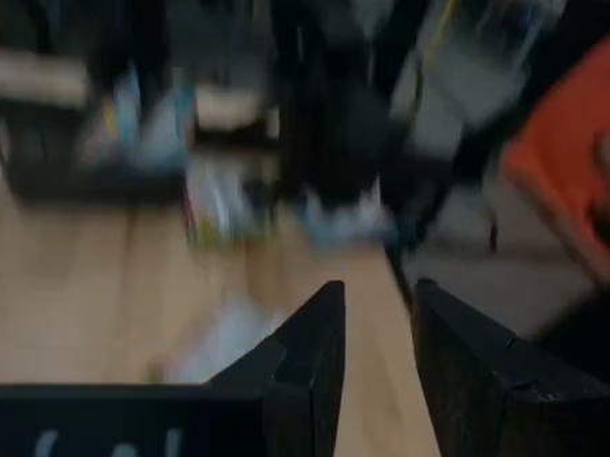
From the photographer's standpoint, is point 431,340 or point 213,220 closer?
point 431,340

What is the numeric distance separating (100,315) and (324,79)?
1.041ft

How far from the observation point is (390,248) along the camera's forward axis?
2.154 ft

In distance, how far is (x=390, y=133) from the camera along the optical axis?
1.311 feet

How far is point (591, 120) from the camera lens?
2516 millimetres

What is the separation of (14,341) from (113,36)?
1.174 feet

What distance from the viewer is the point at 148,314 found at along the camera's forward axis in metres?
0.472

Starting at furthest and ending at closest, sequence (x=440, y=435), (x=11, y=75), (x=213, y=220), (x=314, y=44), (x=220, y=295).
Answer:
1. (x=11, y=75)
2. (x=213, y=220)
3. (x=220, y=295)
4. (x=314, y=44)
5. (x=440, y=435)

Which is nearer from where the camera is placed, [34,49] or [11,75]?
[11,75]

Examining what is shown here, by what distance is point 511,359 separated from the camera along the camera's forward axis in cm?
6.4

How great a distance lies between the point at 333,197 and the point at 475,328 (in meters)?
0.393

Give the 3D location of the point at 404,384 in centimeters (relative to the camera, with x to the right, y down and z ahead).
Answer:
(11.2, 17.4, 48.5)

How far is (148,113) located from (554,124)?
2.908 m

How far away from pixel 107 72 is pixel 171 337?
13.34 inches

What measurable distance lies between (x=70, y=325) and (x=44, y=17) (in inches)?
107.56

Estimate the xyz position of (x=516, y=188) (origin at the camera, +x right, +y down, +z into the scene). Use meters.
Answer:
(1.426, -0.267, 2.854)

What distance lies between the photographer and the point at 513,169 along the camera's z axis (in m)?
3.034

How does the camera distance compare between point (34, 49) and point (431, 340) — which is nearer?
point (431, 340)

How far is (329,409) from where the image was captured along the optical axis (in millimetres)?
77

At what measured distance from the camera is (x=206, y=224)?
0.576 metres

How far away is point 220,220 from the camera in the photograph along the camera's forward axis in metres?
0.578

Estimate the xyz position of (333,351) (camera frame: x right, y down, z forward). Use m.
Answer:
(0.005, 0.022, 0.078)

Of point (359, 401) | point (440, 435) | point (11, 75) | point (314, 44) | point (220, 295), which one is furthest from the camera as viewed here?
point (11, 75)
